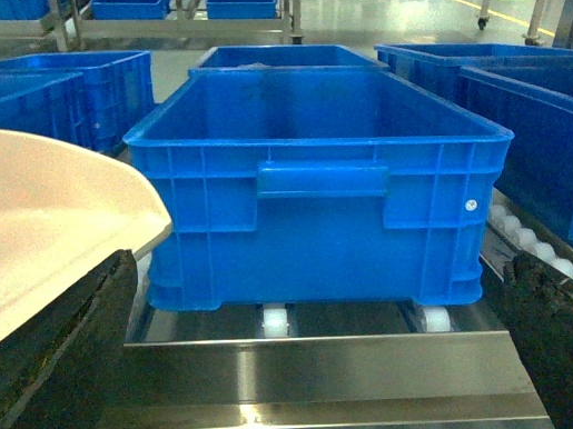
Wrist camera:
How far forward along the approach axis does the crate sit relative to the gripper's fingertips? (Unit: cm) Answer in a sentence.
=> Ignoring sideways offset, the crate is ahead of the fingertips along the gripper's axis by 21.7 cm.
